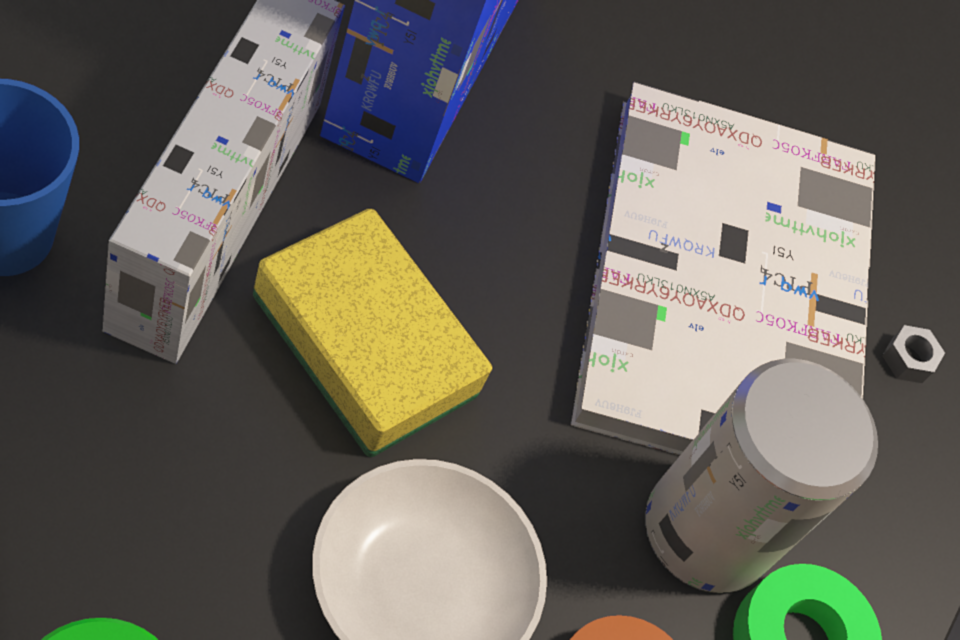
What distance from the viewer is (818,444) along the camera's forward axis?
0.66 meters

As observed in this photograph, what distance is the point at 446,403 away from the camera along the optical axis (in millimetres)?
749

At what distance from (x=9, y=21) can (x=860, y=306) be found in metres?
0.47

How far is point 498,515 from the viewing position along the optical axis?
0.73 m

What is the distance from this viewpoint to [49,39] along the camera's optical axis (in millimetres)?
820

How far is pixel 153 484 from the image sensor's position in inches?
28.14

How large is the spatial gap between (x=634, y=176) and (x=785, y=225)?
0.09 m

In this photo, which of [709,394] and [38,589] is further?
[709,394]

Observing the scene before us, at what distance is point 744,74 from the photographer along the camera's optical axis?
3.034 feet

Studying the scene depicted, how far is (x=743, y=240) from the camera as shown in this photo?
0.84m

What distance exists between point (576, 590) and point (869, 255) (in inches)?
10.23

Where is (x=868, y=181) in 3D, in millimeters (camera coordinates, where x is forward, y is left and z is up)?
(881, -217, 77)

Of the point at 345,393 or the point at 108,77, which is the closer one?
the point at 345,393

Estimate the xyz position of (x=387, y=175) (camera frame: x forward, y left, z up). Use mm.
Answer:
(829, 49, 76)

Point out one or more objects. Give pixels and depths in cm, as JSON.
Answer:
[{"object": "bowl", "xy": [428, 558], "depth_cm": 72.4}, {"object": "sponge", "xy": [370, 331], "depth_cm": 74.4}]

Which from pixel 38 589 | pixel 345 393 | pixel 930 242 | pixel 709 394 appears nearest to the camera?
pixel 38 589

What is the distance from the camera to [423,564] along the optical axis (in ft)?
2.37

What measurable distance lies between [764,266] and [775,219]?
0.03m
